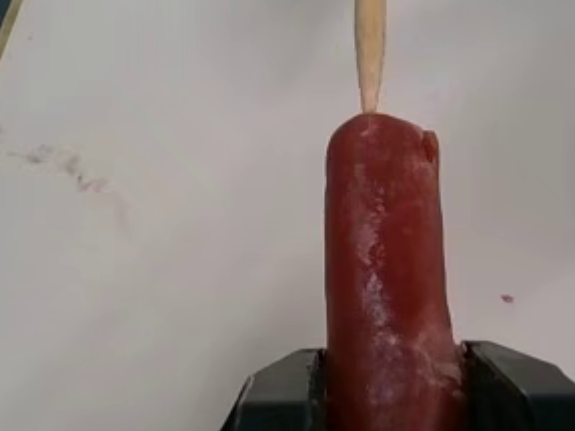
### is the camera less than 300 millimeters away from pixel (493, 47)
Yep

### So which is further, pixel (473, 415) or pixel (53, 67)?
Pixel (53, 67)

### From where this photo was taken, how far away is pixel (103, 25) (mm)?
Around 265 millimeters

